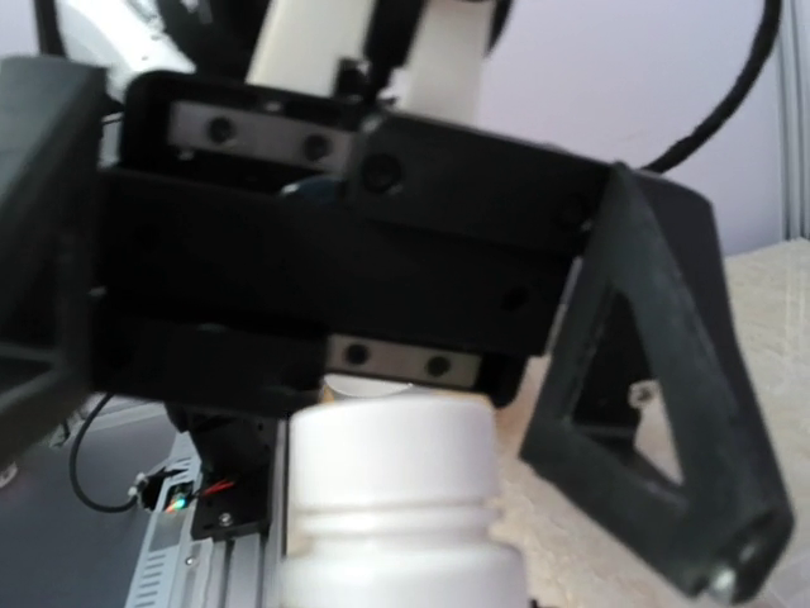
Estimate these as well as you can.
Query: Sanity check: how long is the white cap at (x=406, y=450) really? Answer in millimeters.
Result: around 27 mm
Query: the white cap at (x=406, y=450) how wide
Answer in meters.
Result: around 0.013 m
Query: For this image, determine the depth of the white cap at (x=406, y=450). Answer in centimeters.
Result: around 7.6 cm
